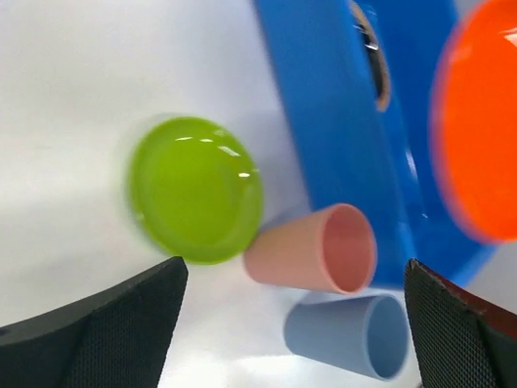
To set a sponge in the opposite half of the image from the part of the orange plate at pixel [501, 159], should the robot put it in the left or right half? Left
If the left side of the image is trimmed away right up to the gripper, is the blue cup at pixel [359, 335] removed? No
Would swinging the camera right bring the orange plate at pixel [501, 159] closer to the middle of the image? Yes
